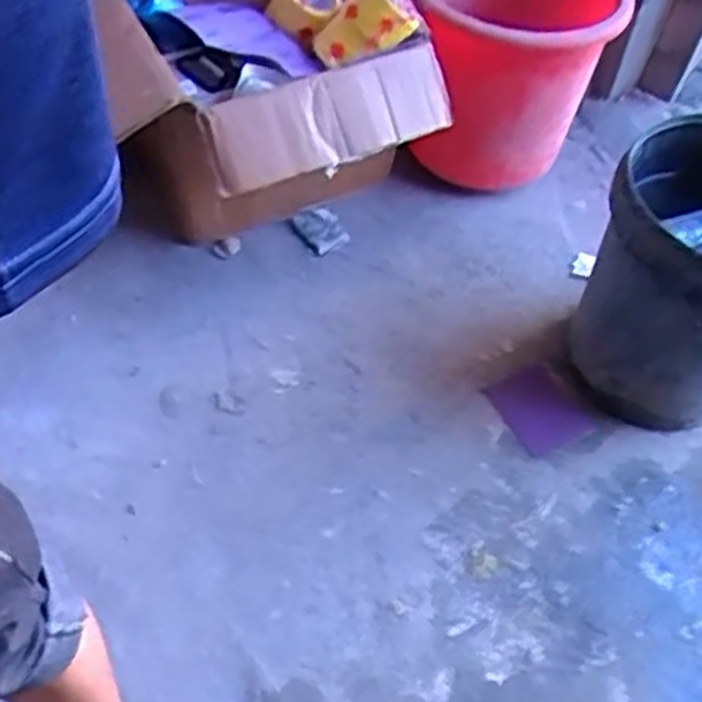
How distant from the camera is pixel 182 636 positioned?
1155mm

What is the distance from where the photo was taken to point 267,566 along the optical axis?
47.93 inches

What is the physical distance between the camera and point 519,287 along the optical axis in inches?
56.75

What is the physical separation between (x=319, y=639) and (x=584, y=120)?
1.01m

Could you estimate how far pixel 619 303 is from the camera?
1219 millimetres

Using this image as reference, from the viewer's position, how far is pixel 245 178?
1.22m

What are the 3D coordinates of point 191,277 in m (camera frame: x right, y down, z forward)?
(-0.264, -0.121, 1.497)

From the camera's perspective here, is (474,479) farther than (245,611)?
Yes

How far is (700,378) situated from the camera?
1.19m

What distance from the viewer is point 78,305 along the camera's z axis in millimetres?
1424

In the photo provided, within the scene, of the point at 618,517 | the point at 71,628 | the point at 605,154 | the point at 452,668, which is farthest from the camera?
the point at 605,154

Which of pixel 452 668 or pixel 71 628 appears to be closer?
pixel 71 628

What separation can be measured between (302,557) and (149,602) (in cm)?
20.6

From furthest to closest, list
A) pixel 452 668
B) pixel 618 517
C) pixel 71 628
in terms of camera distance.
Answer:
pixel 618 517 > pixel 452 668 > pixel 71 628

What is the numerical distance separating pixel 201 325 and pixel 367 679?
59.2 cm

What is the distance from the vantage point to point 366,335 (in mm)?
1427

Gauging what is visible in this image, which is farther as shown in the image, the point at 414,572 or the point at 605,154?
the point at 605,154

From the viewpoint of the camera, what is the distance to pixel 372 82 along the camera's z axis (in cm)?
128.0

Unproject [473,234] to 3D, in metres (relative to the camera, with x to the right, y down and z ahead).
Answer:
(0.202, -0.193, 1.498)

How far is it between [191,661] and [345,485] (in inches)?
12.10

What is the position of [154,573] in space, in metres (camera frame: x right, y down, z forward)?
(-0.257, 0.291, 1.189)

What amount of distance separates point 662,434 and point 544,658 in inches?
15.36

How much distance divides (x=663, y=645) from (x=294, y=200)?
31.83 inches
